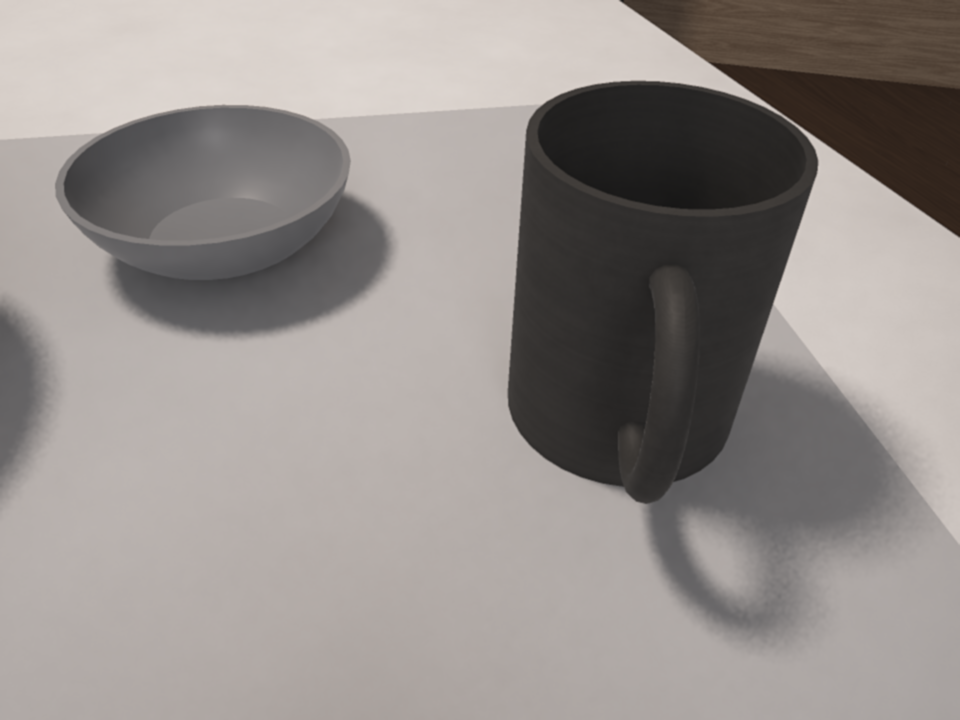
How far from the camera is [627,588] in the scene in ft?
0.739

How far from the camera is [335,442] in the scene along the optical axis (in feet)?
0.861

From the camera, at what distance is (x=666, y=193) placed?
10.40 inches

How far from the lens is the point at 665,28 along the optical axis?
2.424 m

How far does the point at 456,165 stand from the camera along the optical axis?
1.311 ft

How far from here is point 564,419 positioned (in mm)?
243

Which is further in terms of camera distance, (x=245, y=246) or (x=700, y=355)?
(x=245, y=246)

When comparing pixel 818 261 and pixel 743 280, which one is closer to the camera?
pixel 743 280

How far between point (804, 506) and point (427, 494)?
11.4 centimetres

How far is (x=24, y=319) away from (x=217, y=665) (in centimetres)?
16.9

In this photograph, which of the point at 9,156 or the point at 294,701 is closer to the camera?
the point at 294,701

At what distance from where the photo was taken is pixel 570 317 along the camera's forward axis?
219mm

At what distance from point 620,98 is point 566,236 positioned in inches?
2.49

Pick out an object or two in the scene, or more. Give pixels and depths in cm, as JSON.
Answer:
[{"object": "mug", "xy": [640, 252], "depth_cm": 19.7}]

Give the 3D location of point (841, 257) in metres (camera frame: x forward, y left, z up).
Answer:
(0.351, -0.154, 0.044)

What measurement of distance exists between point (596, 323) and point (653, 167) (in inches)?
2.83

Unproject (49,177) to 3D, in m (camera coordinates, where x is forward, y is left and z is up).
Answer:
(0.380, 0.199, 0.084)

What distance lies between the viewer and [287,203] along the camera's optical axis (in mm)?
357
